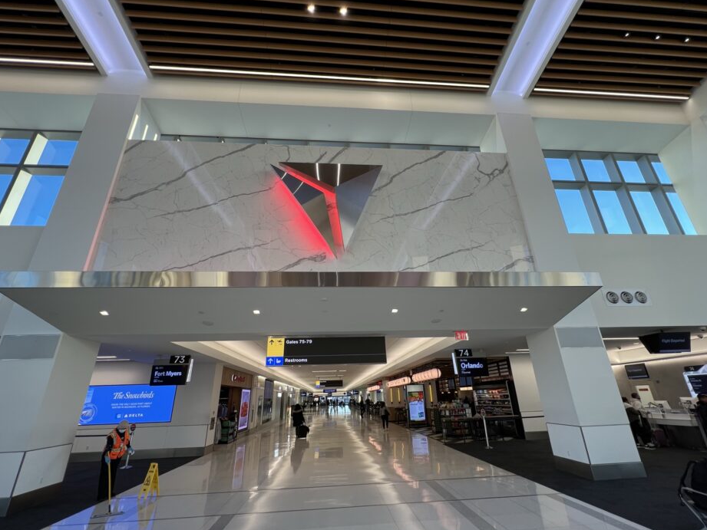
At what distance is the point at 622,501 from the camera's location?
509 centimetres

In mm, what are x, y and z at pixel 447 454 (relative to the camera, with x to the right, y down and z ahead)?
(2904, 5823, 9802)

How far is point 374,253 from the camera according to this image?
22.8 feet

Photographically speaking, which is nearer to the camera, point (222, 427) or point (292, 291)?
point (292, 291)

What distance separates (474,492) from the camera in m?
5.89

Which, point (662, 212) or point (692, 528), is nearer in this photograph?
point (692, 528)

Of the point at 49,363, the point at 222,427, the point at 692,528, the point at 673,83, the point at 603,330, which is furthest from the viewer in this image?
the point at 222,427

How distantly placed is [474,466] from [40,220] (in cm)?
1254

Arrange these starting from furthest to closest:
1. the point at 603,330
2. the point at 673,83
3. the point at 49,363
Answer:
the point at 673,83
the point at 603,330
the point at 49,363

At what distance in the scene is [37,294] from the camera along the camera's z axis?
5271mm

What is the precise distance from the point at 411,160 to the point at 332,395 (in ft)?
174

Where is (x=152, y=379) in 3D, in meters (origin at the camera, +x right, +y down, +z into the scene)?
(-5.74, 3.28, 9.23)

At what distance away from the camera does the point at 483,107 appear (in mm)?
9543

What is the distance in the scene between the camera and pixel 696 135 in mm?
9852

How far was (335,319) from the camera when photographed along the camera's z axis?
696 cm

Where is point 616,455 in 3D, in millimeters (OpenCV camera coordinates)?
(5325, 3851, 6426)

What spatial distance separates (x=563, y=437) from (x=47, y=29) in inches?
601

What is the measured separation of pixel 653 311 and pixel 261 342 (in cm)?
1189

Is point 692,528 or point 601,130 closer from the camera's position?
point 692,528

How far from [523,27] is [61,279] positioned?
36.9 ft

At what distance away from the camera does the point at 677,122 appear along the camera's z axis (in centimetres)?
1008

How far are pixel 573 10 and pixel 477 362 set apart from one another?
31.1ft

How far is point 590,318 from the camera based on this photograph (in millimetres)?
7321
